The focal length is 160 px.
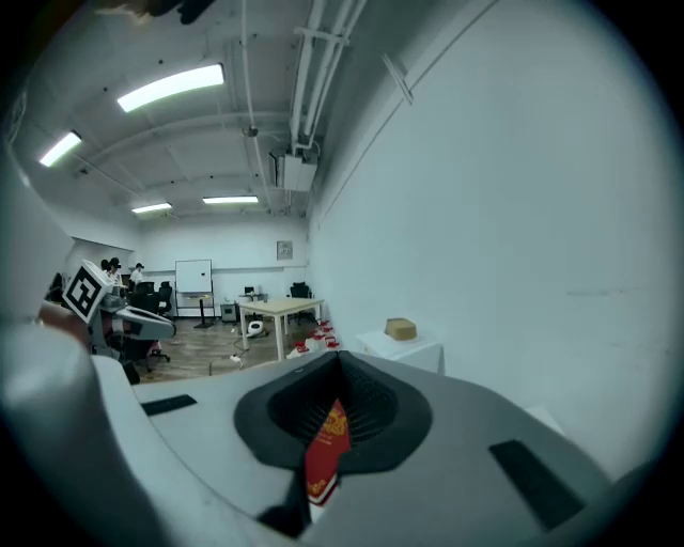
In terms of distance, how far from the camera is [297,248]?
4829 mm

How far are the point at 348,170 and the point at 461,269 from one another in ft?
5.00

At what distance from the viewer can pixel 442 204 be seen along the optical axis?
59.0cm

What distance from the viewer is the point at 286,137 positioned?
6.581 ft

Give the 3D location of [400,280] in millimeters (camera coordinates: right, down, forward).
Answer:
(342, 46, 899)

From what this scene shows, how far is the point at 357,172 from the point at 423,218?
3.273 feet

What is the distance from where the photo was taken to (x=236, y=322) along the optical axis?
391.7 centimetres

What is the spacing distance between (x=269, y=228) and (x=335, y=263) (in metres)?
3.36

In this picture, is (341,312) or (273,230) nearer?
(341,312)

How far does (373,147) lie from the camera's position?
42.06 inches

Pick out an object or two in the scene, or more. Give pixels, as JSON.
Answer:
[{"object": "book", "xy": [327, 450]}]

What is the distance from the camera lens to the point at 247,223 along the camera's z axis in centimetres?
432.0

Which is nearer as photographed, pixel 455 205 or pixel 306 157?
pixel 455 205

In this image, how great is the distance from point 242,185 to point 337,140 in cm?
272.3

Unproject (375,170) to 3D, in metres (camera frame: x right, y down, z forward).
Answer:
(0.261, -0.761, 1.080)

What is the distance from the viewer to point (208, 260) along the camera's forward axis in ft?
12.89

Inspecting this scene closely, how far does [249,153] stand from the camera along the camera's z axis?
243.7 centimetres

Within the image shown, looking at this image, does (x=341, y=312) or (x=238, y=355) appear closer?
(x=341, y=312)
